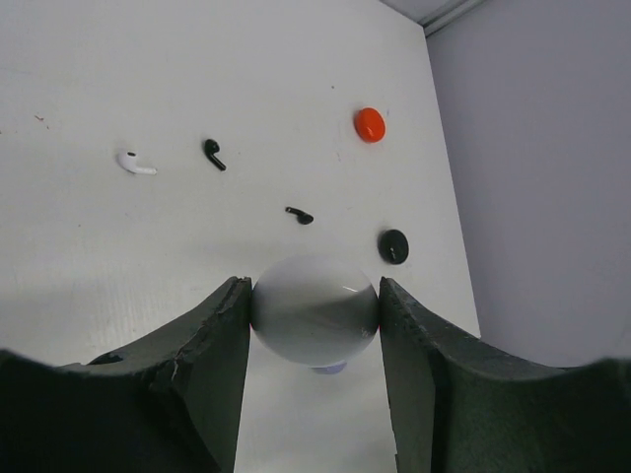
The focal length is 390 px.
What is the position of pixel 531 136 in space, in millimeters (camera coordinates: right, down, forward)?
(357, -172, 633)

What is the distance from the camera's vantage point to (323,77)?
1.666 feet

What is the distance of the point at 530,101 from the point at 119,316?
0.67 m

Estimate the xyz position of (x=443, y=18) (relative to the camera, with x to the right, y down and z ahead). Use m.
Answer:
(0.240, -0.419, 0.722)

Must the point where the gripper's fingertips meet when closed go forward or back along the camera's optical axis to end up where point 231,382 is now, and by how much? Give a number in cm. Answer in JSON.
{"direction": "back", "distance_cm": 3.7}

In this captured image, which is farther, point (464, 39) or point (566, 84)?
point (464, 39)

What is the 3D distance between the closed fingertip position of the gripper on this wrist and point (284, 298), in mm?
18

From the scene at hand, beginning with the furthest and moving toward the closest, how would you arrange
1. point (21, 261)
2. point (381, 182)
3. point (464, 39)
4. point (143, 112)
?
1. point (464, 39)
2. point (381, 182)
3. point (143, 112)
4. point (21, 261)

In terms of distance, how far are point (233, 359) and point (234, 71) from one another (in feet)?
1.22

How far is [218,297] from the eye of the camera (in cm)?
12.0

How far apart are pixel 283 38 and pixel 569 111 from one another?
0.45 metres

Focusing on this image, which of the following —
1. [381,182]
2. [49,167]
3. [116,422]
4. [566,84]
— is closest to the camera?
[116,422]

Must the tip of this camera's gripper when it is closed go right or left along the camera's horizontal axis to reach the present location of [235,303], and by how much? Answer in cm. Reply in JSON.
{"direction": "left", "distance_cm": 2.5}

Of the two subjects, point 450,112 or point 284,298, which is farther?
point 450,112

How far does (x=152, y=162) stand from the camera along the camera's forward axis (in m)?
0.34

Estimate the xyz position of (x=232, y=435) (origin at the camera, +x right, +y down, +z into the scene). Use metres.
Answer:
(-0.025, 0.058, 0.114)

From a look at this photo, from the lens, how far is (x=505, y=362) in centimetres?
7.2

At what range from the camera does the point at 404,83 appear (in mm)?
644

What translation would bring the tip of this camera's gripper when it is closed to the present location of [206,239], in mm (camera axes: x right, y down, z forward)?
(-101, -18, 209)

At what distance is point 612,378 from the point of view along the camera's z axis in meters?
0.04

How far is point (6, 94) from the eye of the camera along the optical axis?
0.898ft

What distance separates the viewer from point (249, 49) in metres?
0.43

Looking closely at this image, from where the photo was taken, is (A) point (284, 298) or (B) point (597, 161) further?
(B) point (597, 161)

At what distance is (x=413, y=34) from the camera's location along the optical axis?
69.4 centimetres

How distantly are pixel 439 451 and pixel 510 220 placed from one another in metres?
0.67

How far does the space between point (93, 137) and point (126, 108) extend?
0.04m

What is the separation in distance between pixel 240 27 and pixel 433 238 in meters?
0.41
